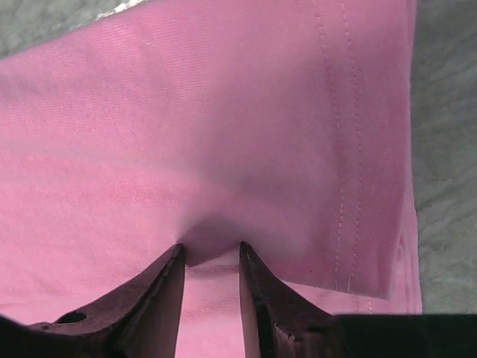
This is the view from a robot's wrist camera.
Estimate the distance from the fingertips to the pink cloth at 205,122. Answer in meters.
roughly 0.055 m

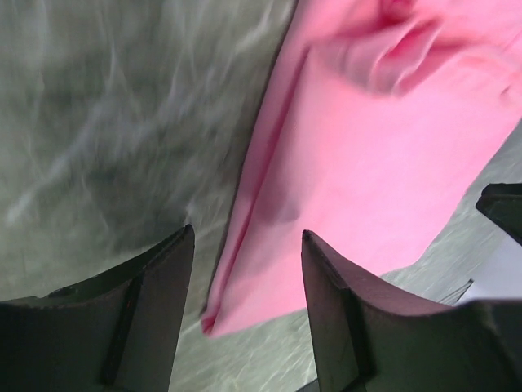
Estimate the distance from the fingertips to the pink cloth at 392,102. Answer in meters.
roughly 0.097 m

